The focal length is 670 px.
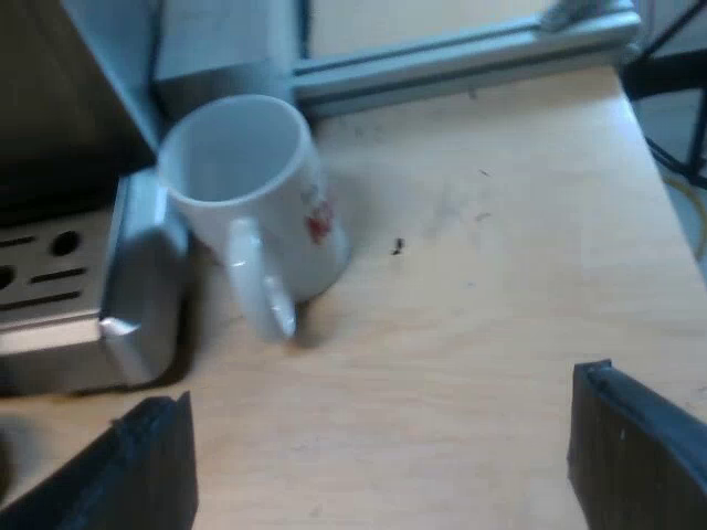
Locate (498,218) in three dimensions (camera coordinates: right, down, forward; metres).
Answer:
(0.083, -0.036, 0.412)

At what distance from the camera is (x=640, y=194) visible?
40.2 centimetres

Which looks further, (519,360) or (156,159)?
(156,159)

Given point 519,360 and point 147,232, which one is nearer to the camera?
point 519,360

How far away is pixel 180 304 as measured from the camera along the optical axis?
421 millimetres

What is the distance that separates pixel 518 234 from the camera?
0.402m

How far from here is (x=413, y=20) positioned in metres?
0.549

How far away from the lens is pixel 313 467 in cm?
34.3

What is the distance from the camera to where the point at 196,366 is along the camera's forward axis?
0.392 m

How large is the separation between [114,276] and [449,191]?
20.8 centimetres

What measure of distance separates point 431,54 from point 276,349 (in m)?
0.232

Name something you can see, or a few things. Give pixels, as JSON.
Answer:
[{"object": "white mug", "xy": [249, 188]}]

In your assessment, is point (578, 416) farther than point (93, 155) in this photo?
No

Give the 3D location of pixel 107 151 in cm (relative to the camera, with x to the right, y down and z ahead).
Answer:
(-15.4, -7.6, 40.9)

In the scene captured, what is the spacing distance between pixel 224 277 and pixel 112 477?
1.155ft

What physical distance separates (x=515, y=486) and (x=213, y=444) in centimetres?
15.7

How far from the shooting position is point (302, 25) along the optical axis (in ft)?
1.810

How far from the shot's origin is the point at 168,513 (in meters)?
0.098
